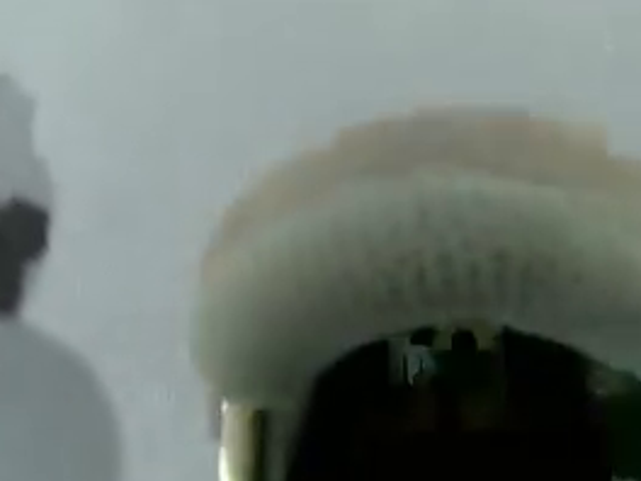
Prompt: Of the spot at pixel (469, 93) and the spot at pixel (137, 219), which is a longer way from the camera?
Response: The spot at pixel (137, 219)

Prompt: What's the distance from my viewpoint to the spot at pixel (258, 161)?
Response: About 164 mm

Prompt: What is the distance between the camera and the spot at pixel (156, 343)?
Response: About 164 mm

Prompt: What is the Euclidean distance between the spot at pixel (365, 115) and the spot at pixel (156, 343)?
Response: About 101 mm

Prompt: i need the depth for the spot at pixel (358, 6)
Response: About 165 mm

